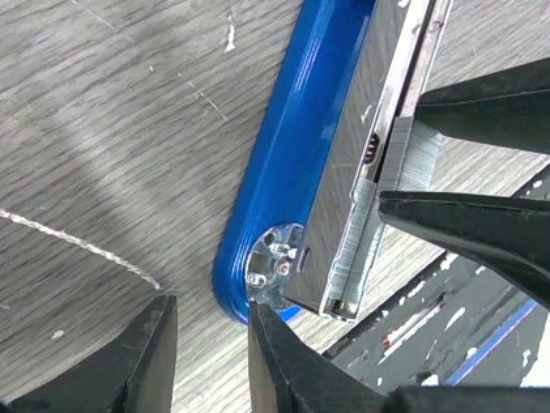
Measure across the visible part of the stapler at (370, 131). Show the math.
Actual span ≈ 4.8 cm
Opposite edges: (272, 98), (436, 154)
Span in pixels = √((436 - 272)² + (154 - 98)²) = 173 px
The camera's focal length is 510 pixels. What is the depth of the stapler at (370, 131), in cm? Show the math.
Depth = focal length × actual span / span in pixels = 510 × 4.8 / 173 = 14.2 cm
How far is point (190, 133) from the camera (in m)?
0.142
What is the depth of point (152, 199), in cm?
14.1
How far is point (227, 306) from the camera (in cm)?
15.7
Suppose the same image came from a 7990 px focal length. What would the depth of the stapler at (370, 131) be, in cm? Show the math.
Depth = focal length × actual span / span in pixels = 7990 × 4.8 / 173 = 221.7 cm
